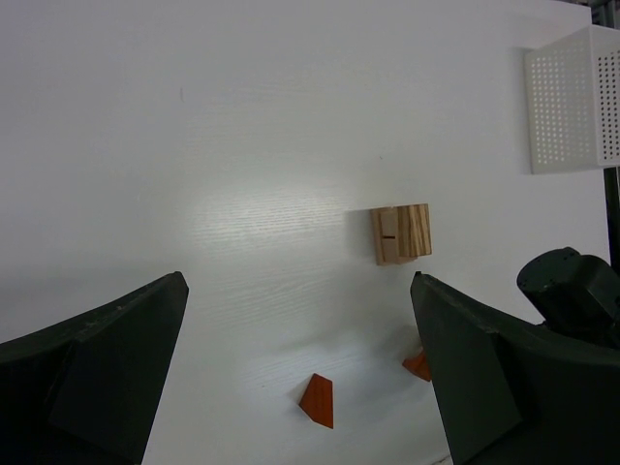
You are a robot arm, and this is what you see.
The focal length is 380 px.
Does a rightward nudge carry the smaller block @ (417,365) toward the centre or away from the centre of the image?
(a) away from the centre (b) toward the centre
(a) away from the centre
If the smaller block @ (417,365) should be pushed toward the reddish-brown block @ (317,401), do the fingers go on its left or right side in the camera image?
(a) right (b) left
(a) right
